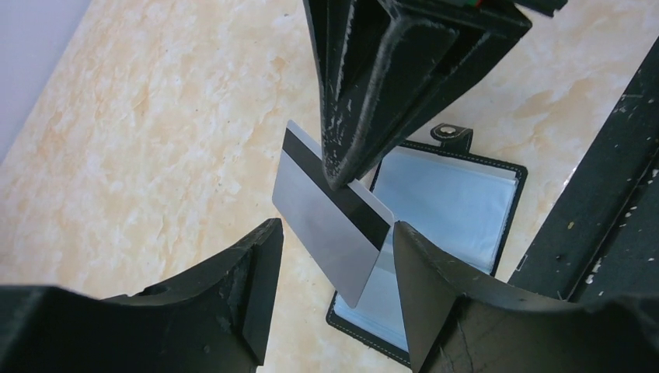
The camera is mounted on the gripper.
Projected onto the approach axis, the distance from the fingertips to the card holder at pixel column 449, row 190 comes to 7.2 centimetres.
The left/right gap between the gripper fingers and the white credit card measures 0.2 centimetres to the right.
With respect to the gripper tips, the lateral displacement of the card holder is 8.2 centimetres to the right.
